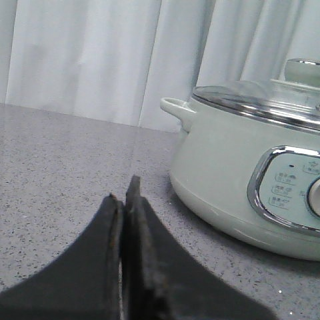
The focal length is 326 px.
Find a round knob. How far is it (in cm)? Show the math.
Location: (308, 72)
Endpoints: (304, 84), (309, 60)
Apparent size = √((309 − 304)² + (84 − 60)²) = 25 px
True size ≈ 2.6 cm
Distance from the camera = focal length × true size ÷ apparent size = 326 × 2.6 ÷ 25 = 33.9 cm
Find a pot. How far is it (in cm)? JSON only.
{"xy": [262, 180], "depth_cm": 29.4}
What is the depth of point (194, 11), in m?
0.716
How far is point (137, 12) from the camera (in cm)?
71.4
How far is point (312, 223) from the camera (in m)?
0.285
